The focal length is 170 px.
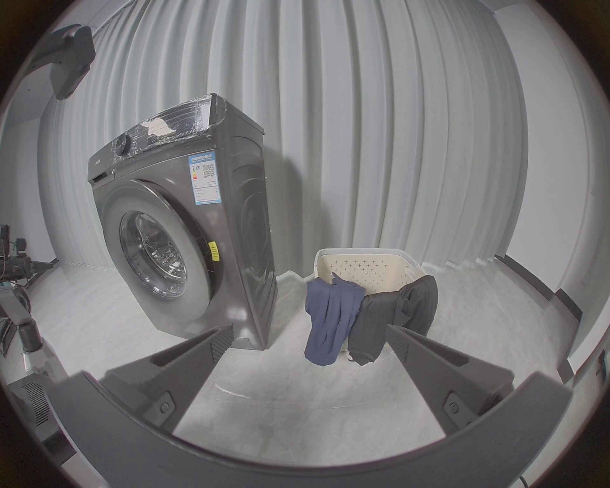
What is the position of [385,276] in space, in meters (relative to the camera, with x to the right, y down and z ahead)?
(0.362, 0.147, 0.699)

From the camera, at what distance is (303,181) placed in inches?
30.99

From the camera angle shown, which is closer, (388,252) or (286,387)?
(286,387)

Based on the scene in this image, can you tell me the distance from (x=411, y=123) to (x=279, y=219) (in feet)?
2.984

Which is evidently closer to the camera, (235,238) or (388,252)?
(235,238)

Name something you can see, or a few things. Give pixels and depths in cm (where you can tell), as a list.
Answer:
- dark baseboard [540, 287]
- basket [372, 269]: 69.1 cm

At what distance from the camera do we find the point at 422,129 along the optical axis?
0.684m

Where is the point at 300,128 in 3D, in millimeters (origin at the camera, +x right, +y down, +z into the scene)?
(-24, -545, 685)

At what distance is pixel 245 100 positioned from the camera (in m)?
0.644

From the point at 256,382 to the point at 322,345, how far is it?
0.301 metres

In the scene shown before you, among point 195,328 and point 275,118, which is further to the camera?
point 275,118

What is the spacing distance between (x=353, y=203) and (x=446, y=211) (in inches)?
27.63

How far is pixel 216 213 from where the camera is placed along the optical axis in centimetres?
34.2

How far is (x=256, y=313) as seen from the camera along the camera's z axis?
0.527m

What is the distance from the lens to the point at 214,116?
0.253 metres

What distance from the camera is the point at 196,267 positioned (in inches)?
13.79

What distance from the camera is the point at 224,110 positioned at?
27.0 centimetres

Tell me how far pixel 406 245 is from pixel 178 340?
1446 mm
